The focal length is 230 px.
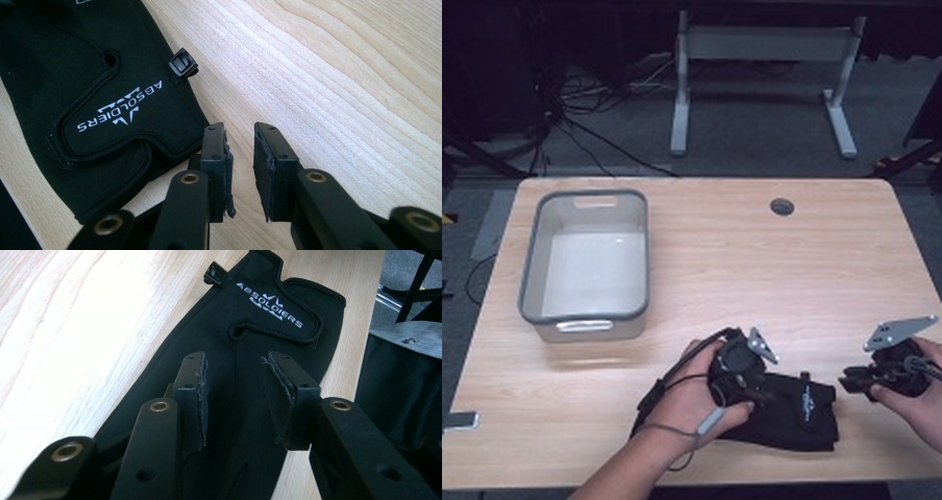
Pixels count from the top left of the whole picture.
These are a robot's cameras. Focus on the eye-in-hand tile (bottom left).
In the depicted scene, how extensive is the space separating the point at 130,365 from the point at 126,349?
0.012m

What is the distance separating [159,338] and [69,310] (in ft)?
0.220

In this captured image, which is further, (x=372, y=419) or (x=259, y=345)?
(x=372, y=419)

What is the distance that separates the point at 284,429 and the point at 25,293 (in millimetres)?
193

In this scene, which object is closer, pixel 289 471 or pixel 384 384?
pixel 289 471

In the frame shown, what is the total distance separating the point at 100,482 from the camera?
6.1cm

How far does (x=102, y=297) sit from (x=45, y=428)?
0.319 feet

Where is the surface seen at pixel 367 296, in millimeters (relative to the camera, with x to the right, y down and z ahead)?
(137, -74, 209)

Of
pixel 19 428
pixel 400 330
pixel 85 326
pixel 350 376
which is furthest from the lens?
pixel 400 330

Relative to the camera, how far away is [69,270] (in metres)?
0.168

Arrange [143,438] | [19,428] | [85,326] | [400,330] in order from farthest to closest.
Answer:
[400,330], [85,326], [19,428], [143,438]

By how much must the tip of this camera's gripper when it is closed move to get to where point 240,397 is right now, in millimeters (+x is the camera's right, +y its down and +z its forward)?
(2, 12, 29)

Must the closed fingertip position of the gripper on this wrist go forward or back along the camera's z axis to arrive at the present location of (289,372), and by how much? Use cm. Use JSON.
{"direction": "back", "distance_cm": 2.2}

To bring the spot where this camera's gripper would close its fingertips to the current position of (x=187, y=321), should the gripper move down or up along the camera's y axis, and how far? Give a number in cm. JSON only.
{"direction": "up", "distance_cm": 3.7}

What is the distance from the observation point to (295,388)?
0.080 meters

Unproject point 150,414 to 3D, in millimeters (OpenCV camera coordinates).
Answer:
(-22, 12, 70)

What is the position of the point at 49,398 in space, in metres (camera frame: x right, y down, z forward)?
(-0.109, 0.015, 0.143)

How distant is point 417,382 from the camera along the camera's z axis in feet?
0.654

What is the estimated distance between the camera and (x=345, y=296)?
8.06 inches

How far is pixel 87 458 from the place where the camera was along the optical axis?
0.056 metres

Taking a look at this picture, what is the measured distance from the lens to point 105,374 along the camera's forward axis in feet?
0.499

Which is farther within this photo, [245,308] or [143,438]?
[245,308]

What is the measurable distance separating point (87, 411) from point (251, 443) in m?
0.107

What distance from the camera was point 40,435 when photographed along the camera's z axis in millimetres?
136

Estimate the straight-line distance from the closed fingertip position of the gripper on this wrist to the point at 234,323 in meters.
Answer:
0.052

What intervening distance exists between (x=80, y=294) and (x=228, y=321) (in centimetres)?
11.1

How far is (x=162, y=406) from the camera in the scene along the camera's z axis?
0.076 m
